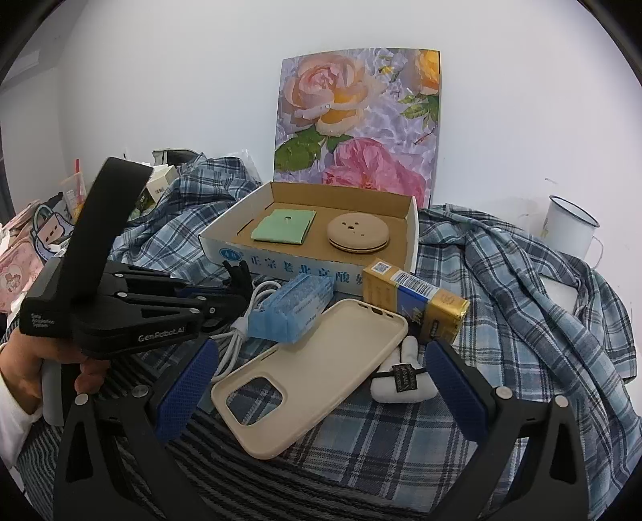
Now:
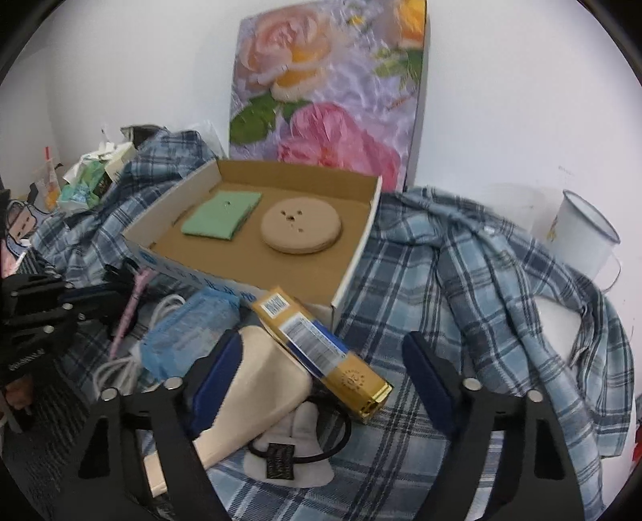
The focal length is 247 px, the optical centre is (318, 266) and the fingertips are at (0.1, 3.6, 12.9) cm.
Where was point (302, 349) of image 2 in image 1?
[410, 288]
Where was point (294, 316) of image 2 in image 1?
[397, 271]
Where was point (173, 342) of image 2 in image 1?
[293, 306]
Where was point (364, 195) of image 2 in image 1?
[400, 212]
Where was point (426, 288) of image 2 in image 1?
[460, 270]
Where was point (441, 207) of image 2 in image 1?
[460, 216]
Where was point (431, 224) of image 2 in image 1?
[454, 229]
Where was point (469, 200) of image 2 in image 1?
[479, 212]
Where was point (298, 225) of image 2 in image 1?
[359, 231]
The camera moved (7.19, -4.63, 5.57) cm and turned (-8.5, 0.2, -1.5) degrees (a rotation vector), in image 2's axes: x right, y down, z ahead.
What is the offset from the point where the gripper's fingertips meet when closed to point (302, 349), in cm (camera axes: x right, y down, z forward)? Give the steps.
Same point in image 1: (410, 288)
Lens distortion: too large to triangulate
Depth by eye: about 11.0 cm
Right of the camera: about -0.7 cm
Down from the camera: about 3.9 cm
Offset = (right, down, depth) - fingertips = (-0.7, 3.9, 11.0) - (0.1, 3.6, 12.9) = (-0.8, 0.3, -1.9) cm
Is that point where the fingertips would close? yes
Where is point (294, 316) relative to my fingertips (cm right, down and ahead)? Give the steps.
Same point in image 1: (397, 271)
Lens distortion: small
Without the rotation = (397, 271) rotated by (8.5, -0.2, 1.5) degrees = (397, 236)
Parallax in x = 397 - 294 = 103 px
Pixels from centre = 397 - 318 = 79 px
Depth = (focal length * move right - pixels from centre * move ahead) / parallax = (247 * 7.19 - 79 * 5.57) / 103 = (1775.93 - 440.03) / 103 = 1335.9 / 103 = 13.0 cm
Right of the camera = (x - centre x) * depth / focal length = (294 - 318) * 13.0 / 247 = -1.3 cm
Down from the camera = (y - centre y) * depth / focal length = (316 - 266) * 13.0 / 247 = 2.6 cm
Offset = (right, down, depth) - fingertips = (-1.3, 2.6, 13.0) - (0.1, 3.6, 12.9) = (-1.4, -1.0, 0.1) cm
Is that point where the fingertips would close? yes
